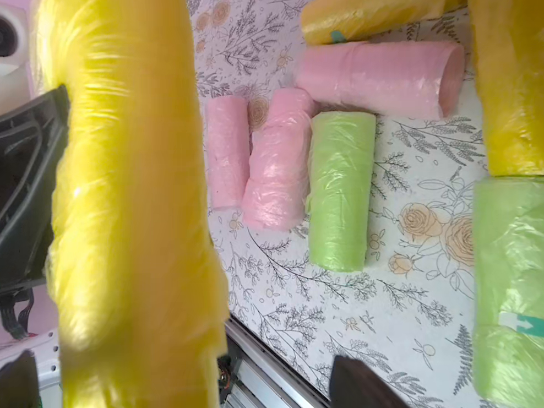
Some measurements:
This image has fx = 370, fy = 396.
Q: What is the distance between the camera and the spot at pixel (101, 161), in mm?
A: About 91 mm.
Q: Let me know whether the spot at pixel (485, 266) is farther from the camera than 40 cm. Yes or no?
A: No.
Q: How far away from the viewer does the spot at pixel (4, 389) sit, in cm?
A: About 7.1 cm.
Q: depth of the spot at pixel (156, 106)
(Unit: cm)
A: About 9.7 cm.
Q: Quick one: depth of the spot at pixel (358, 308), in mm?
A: About 388 mm.
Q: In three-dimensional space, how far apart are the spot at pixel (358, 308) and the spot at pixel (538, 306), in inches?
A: About 5.4 in.
